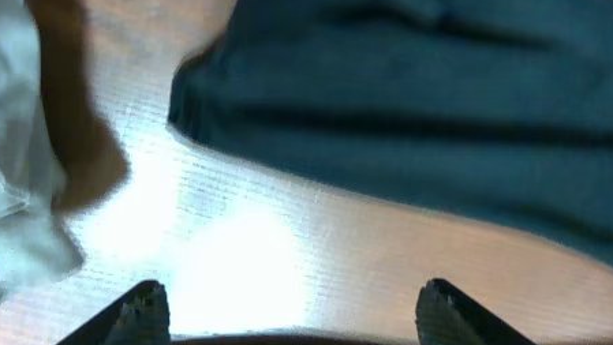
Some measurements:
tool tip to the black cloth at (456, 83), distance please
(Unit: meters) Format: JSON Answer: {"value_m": 0.160}
